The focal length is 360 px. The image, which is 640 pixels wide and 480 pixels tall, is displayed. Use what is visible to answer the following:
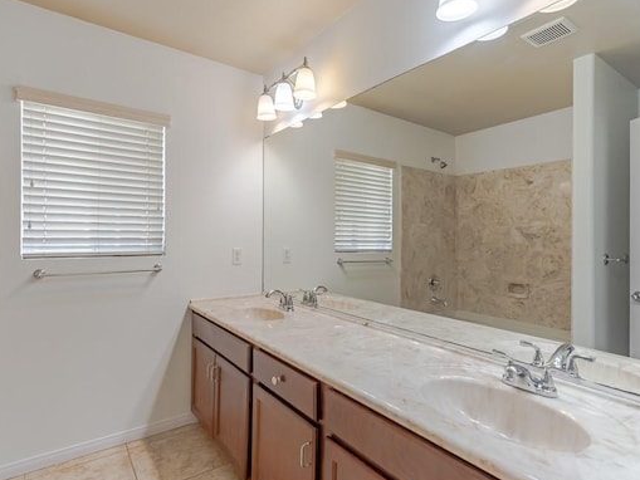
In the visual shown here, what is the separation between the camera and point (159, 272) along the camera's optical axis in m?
2.27

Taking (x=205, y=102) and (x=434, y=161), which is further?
(x=205, y=102)

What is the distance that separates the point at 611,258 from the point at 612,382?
0.36 meters

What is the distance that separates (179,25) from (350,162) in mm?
1263

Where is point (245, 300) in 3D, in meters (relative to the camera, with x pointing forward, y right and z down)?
(2.49, -0.52, 0.42)

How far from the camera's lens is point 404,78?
170cm

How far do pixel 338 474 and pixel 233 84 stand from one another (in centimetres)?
245

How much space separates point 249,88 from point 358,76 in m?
1.05

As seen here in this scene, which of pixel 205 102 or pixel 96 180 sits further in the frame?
pixel 205 102

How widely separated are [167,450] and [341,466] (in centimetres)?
148

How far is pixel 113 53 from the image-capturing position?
2127 millimetres

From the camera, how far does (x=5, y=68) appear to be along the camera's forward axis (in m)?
1.82

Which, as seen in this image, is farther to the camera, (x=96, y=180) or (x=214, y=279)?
(x=214, y=279)

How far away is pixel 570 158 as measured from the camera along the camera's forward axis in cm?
118

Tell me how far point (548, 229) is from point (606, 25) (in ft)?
2.03

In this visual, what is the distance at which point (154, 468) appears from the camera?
193 cm

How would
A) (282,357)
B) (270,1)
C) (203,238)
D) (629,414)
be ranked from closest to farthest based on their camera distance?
1. (629,414)
2. (282,357)
3. (270,1)
4. (203,238)

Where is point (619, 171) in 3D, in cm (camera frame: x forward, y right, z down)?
(108, 87, -20)

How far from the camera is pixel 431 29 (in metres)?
1.56

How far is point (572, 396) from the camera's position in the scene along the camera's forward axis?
1.02 metres

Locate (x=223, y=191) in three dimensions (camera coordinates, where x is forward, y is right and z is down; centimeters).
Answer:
(254, -68, -34)

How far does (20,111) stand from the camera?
1856mm

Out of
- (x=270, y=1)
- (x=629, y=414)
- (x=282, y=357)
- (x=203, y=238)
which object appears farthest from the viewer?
(x=203, y=238)
